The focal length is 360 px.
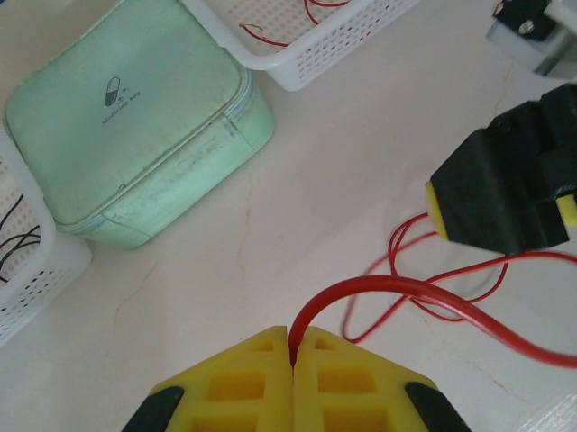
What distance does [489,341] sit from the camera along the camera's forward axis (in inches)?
12.26

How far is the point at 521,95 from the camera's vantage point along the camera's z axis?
36.5cm

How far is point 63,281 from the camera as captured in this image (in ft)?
1.320

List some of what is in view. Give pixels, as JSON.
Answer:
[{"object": "thin bright red cable", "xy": [406, 284]}]

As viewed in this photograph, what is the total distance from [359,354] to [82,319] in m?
0.433

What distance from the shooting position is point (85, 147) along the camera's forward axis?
0.366 meters

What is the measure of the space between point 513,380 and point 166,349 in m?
0.333

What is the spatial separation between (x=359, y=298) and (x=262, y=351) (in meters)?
0.283

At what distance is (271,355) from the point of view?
0.076 metres

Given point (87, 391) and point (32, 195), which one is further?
point (87, 391)

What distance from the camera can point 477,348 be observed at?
31.2 cm

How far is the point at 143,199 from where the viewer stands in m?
0.356

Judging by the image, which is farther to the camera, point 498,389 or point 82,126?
point 82,126

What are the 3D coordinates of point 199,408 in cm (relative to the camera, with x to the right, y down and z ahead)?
(-1.5, 3.2, 5.8)

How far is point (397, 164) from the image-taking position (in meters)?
0.376

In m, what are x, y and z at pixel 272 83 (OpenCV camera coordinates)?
(-0.020, -0.164, 0.439)

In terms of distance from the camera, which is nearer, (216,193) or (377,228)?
(377,228)

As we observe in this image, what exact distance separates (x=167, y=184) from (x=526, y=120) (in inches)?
12.11
